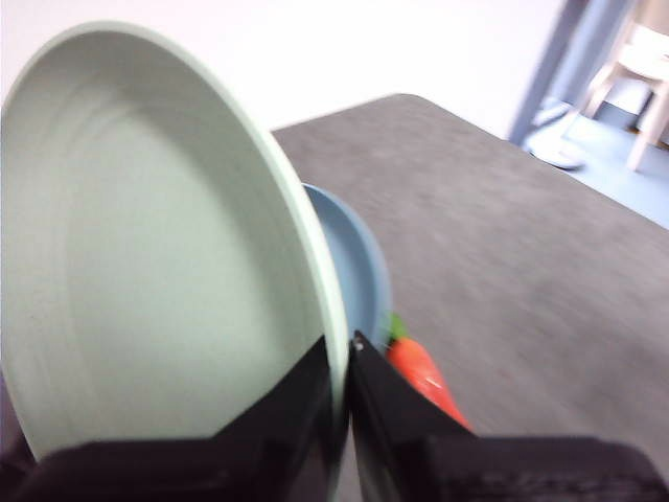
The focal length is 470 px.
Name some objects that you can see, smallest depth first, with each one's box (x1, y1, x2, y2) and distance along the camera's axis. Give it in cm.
blue plate: [304, 184, 392, 352], 36.2 cm
red chili pepper: [387, 338, 471, 430], 45.7 cm

